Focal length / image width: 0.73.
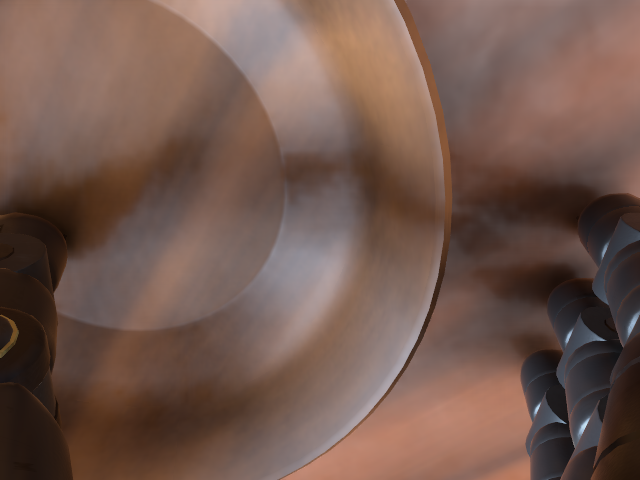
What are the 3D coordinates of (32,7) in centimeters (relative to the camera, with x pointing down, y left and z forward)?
(-6.4, 7.9, 13.0)

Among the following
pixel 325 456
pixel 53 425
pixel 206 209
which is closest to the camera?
pixel 53 425

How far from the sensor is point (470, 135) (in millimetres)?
150

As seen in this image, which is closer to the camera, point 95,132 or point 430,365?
point 95,132

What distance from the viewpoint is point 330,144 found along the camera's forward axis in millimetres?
137

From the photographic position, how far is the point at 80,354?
0.578 feet

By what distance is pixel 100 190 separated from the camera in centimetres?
15.3

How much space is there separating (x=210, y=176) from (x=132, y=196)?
0.027m

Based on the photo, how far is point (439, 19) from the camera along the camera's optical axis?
136 mm

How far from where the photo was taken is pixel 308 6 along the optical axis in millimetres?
114

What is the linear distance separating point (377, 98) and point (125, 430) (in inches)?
5.67

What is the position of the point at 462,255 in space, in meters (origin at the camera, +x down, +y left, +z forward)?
(0.006, -0.051, 0.169)

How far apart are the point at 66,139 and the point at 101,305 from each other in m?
0.061

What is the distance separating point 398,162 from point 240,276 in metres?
0.076

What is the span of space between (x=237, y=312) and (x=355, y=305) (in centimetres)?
4.8

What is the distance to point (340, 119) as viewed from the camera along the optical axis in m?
0.131

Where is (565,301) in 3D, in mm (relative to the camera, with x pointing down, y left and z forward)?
(20, -78, 151)

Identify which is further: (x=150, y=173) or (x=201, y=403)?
(x=201, y=403)

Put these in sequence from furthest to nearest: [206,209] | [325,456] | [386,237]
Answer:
[325,456], [206,209], [386,237]

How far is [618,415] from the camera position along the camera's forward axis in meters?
0.066

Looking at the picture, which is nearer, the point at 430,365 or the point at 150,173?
the point at 150,173

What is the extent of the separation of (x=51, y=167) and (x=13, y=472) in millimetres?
106

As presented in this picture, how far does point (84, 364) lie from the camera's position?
176 millimetres
